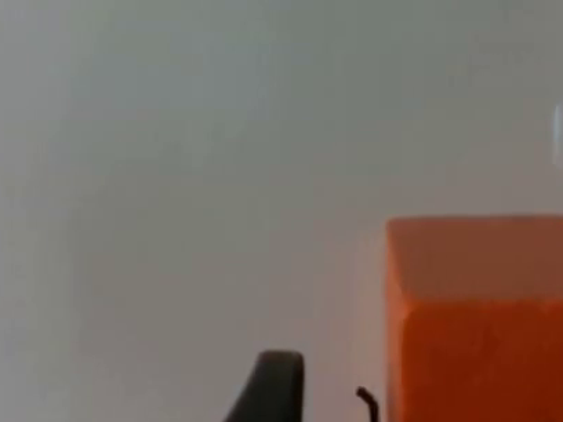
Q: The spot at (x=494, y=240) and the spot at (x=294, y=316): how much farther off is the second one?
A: The gap is 24 mm.
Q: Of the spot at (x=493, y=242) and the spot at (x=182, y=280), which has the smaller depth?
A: Closer: the spot at (x=493, y=242)
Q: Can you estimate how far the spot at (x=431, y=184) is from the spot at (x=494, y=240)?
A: ~21 mm
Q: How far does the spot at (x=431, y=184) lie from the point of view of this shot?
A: It's roughly 143 mm from the lens.
